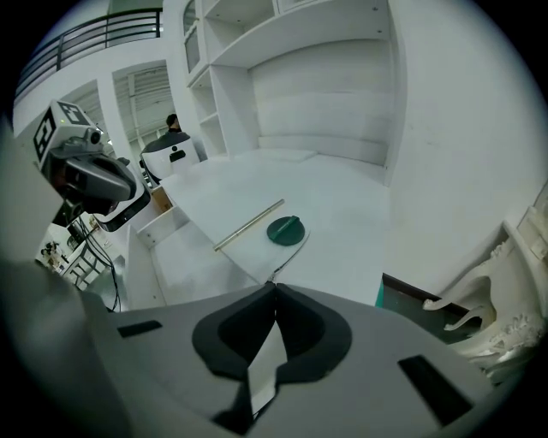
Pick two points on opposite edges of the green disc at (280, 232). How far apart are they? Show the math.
Actual size ≈ 5.2 cm
Opposite edges: (268, 235), (303, 227)
Size in pixels = √((303 - 268)² + (235 - 227)²) = 36 px
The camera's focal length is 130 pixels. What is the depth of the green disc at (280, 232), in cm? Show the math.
Depth = focal length × actual size / size in pixels = 130 × 5.2 / 36 = 18.8 cm
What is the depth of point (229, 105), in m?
0.51
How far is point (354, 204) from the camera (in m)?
0.23
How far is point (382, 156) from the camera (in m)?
0.39
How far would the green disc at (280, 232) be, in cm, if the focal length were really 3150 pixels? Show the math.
Depth = focal length × actual size / size in pixels = 3150 × 5.2 / 36 = 455.0 cm
